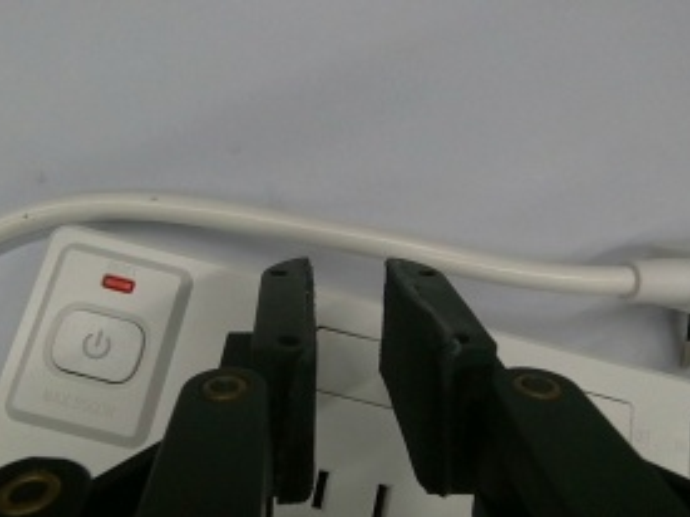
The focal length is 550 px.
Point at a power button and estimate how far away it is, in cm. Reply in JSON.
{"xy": [99, 342], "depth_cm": 11.2}
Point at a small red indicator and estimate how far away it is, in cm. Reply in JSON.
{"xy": [114, 282], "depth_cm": 11.6}
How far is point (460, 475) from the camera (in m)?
0.077
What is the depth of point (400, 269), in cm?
9.4
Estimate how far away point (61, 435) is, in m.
0.108
